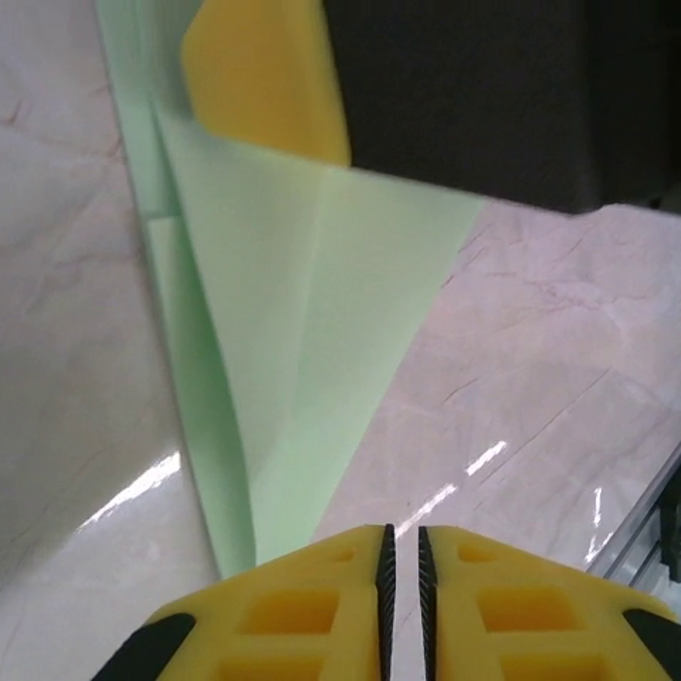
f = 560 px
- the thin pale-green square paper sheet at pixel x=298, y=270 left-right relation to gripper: Left
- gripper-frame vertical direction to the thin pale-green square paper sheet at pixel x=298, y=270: Up
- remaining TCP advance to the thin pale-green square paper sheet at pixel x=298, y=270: 5.3 centimetres
